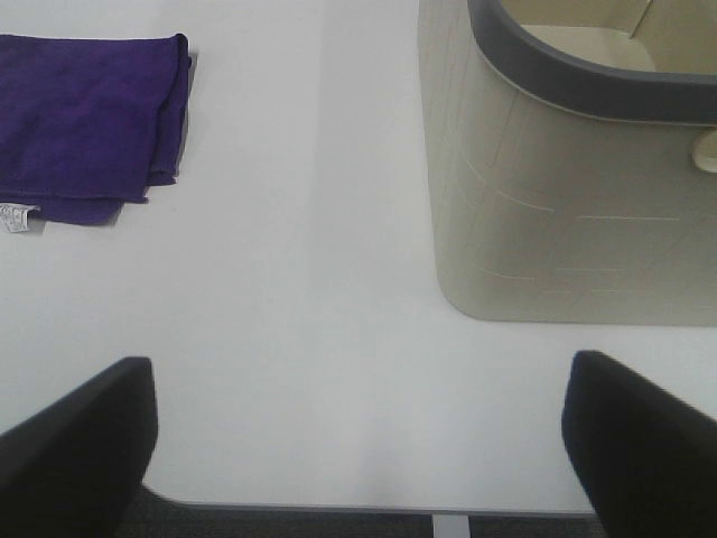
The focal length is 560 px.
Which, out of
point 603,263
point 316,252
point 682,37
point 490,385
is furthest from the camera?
point 682,37

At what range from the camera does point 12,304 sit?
354 mm

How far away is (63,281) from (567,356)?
323 mm

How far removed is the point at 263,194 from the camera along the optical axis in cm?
41.0

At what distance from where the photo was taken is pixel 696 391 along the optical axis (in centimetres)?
34.1

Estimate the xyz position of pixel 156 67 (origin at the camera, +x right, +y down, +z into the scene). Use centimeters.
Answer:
(-16.6, -14.9, 46.2)

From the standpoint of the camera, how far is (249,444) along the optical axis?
12.30 inches

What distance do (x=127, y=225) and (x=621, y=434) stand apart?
14.18 inches

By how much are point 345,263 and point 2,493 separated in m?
0.31

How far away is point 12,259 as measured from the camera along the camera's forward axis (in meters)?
0.37

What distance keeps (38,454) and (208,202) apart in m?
0.34

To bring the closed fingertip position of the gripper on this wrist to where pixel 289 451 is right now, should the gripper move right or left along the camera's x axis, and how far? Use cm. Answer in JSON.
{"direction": "left", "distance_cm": 3.8}

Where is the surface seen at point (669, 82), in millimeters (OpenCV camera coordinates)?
(99, -53, 181)

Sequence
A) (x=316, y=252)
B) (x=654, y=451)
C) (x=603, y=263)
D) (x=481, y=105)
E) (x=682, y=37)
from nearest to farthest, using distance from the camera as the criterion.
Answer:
(x=654, y=451) < (x=481, y=105) < (x=603, y=263) < (x=316, y=252) < (x=682, y=37)

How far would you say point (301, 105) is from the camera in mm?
463

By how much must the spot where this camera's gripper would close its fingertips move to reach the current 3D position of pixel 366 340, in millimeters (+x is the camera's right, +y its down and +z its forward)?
(5, 25, 229)

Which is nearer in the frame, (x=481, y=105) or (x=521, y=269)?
(x=481, y=105)

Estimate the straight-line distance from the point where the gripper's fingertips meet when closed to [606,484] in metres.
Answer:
0.05

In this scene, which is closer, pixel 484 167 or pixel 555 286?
pixel 484 167

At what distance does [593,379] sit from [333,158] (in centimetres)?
34.6

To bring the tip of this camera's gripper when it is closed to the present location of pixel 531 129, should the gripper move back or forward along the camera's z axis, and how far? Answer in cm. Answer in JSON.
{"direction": "forward", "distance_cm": 9.0}

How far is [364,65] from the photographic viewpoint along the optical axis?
495mm

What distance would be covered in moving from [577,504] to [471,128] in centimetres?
20.9

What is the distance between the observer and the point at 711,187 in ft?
0.76

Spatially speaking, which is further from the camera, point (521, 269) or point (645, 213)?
point (521, 269)

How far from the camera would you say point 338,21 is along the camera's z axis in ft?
1.74

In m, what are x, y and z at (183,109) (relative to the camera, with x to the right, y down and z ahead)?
(-0.139, -0.111, 0.446)
